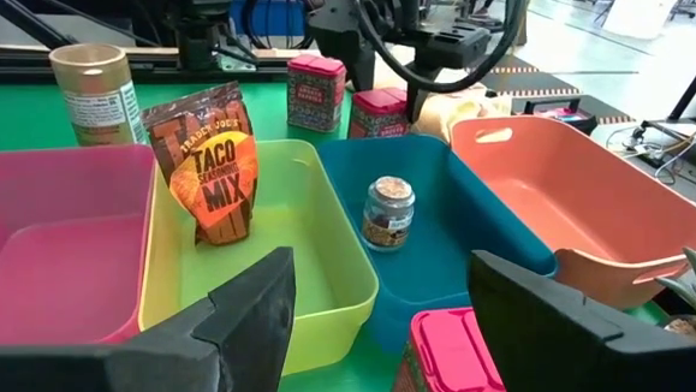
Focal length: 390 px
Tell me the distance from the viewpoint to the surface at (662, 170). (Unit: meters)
2.180
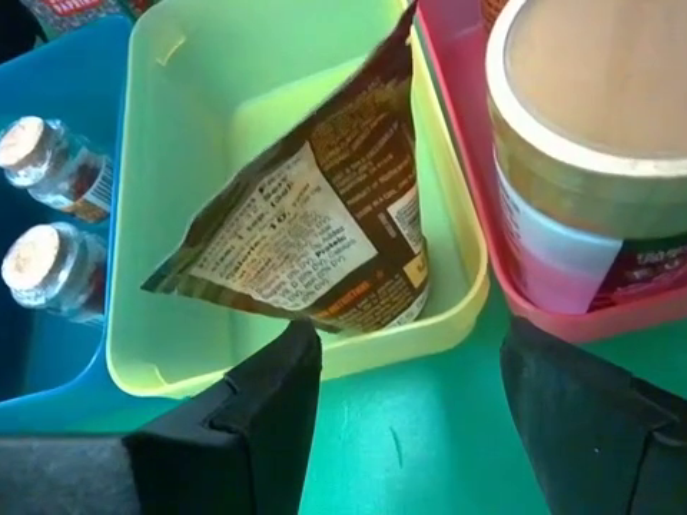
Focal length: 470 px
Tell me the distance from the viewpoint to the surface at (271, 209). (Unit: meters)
0.134
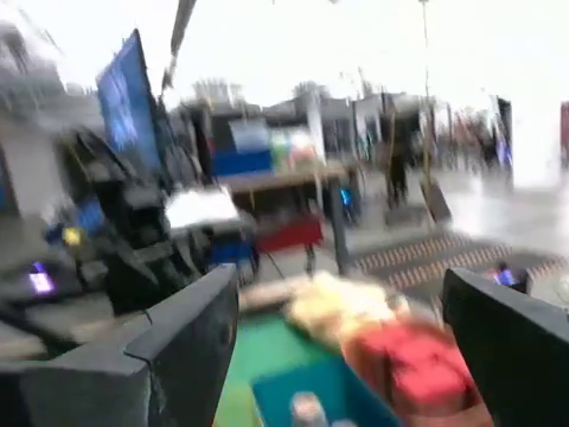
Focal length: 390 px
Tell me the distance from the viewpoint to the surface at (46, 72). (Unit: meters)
4.305
